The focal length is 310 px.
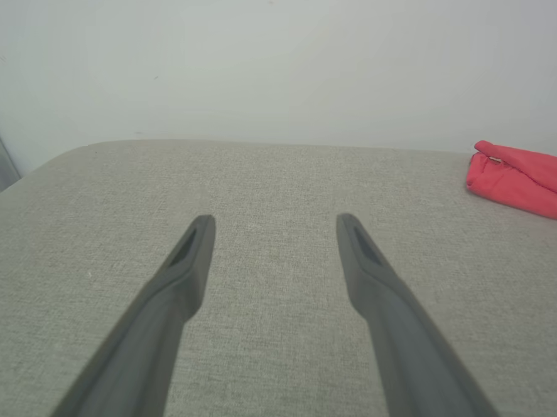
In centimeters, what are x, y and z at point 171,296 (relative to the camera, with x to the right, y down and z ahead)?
(-2.6, 2.1, 7.4)

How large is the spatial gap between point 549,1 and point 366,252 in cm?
58.8

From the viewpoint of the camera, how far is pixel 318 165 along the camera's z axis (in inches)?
14.40

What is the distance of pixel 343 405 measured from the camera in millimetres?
156

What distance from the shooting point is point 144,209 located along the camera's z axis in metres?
0.289

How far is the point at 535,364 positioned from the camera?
16.7cm

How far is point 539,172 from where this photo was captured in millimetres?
302

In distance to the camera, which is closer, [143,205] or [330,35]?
[143,205]

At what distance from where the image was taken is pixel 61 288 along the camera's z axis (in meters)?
0.219

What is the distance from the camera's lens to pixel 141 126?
62.0 centimetres

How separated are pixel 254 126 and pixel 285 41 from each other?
0.523 ft

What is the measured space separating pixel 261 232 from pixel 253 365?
0.358ft

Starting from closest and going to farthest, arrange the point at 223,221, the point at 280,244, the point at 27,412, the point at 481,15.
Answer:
the point at 27,412 → the point at 280,244 → the point at 223,221 → the point at 481,15

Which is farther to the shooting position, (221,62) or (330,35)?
(221,62)

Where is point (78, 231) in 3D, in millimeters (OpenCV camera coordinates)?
(-174, 20, 268)

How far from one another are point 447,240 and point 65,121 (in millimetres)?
728

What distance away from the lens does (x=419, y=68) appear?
49.0 cm

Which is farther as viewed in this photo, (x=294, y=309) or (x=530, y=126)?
(x=530, y=126)

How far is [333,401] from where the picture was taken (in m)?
0.158

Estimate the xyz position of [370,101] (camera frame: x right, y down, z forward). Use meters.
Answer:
(0.160, -0.189, 0.531)

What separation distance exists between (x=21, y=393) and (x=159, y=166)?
0.822 feet

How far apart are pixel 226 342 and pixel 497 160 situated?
350mm

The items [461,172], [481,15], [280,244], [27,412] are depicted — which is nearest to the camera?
[27,412]
